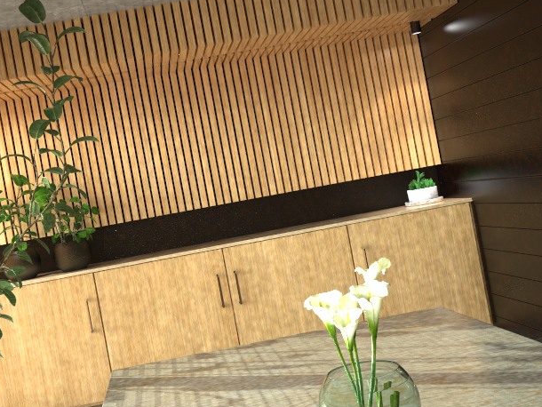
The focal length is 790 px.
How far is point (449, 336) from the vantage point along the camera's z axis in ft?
12.0

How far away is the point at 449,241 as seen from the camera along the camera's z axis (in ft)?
25.6

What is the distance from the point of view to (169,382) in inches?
144

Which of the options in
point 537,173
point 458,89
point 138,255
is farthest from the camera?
point 138,255

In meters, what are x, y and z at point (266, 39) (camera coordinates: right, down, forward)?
(-0.05, -1.50, 7.20)

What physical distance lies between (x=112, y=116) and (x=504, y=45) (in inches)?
149

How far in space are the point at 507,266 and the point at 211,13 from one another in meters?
3.49

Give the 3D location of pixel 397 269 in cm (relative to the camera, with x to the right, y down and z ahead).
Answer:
(121, 64, 772)

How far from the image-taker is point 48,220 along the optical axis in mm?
5348

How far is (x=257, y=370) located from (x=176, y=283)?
3890 millimetres

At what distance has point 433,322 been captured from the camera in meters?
4.03

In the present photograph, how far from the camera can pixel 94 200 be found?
311 inches

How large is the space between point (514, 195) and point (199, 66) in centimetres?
342

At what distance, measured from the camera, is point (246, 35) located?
6.98 metres

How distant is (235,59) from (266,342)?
4.35m

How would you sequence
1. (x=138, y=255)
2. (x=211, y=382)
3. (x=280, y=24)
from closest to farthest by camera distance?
(x=211, y=382) → (x=280, y=24) → (x=138, y=255)

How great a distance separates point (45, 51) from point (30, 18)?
25 centimetres

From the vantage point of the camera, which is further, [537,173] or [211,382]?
[537,173]

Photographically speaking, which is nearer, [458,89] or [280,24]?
[280,24]

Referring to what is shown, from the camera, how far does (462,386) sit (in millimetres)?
2862

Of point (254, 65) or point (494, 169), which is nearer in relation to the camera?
point (494, 169)

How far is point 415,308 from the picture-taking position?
7.75 meters

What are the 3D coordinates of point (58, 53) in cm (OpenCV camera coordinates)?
(-186, -131, 675)
